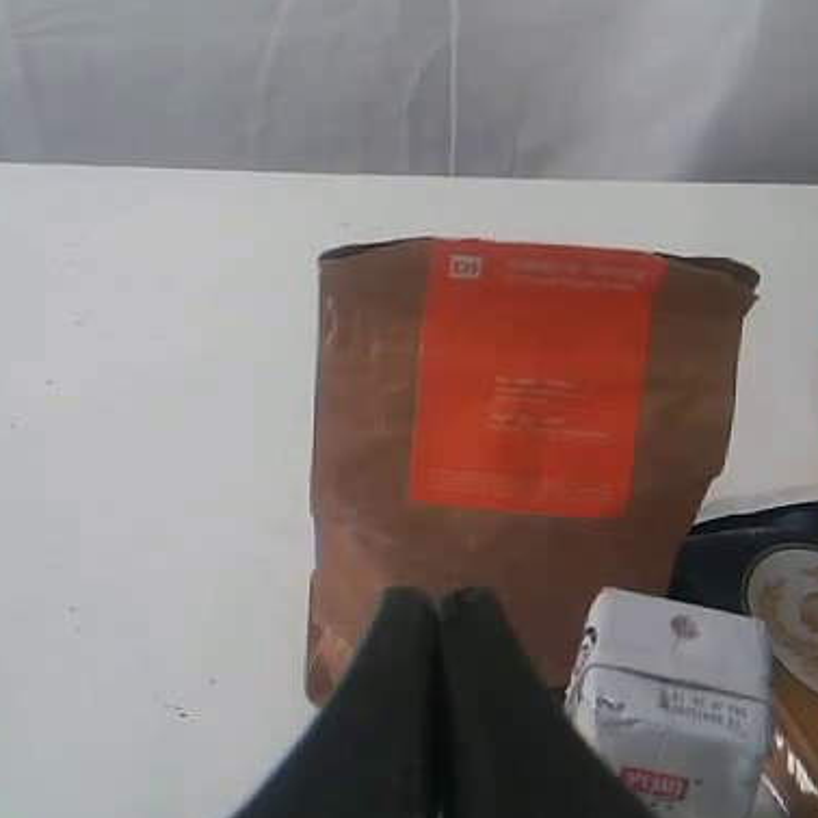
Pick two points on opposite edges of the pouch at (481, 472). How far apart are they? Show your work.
True span ≈ 11.8 cm
Endpoints: (315, 466), (708, 482)
Span in the image = √((708 - 315)² + (482 - 466)²) = 393 px
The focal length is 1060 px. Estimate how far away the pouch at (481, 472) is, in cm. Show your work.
Depth = focal length · true span / span in the image = 1060 · 11.8 / 393 = 31.8 cm
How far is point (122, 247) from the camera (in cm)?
64.0
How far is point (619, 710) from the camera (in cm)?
25.4
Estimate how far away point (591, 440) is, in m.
0.31
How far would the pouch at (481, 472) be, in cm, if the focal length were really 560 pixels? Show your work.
Depth = focal length · true span / span in the image = 560 · 11.8 / 393 = 16.8 cm
